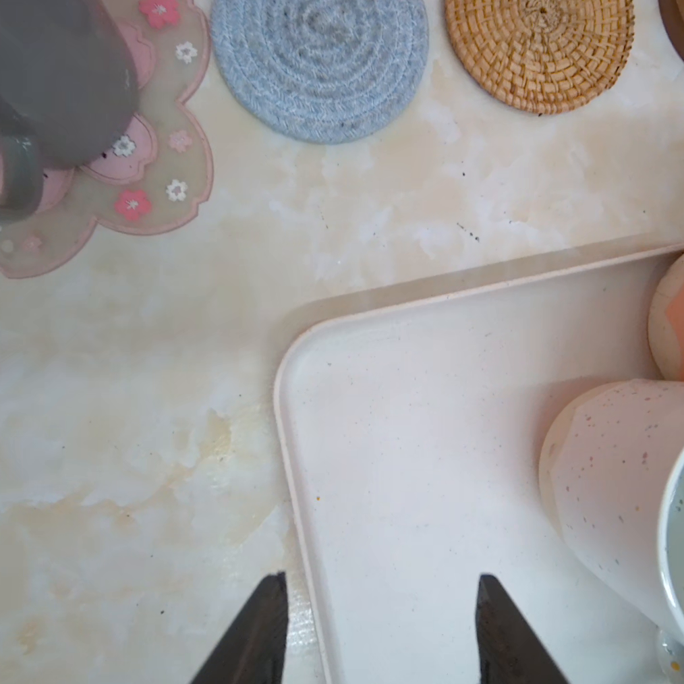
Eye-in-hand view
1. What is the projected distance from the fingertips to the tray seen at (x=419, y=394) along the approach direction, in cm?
12.9 cm from the fingertips.
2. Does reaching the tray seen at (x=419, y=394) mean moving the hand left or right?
Right, I think.
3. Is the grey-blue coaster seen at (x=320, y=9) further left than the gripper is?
yep
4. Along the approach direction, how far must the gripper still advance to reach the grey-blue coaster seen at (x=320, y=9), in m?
That'd be 0.210 m.
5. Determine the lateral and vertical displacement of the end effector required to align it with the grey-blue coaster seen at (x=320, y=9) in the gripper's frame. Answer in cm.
Go 3.1 cm left and 12.3 cm up.
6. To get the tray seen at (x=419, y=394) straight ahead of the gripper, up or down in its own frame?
It's down.
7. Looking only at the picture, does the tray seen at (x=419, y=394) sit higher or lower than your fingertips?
In the picture, the tray seen at (x=419, y=394) appears higher than the fingertips.
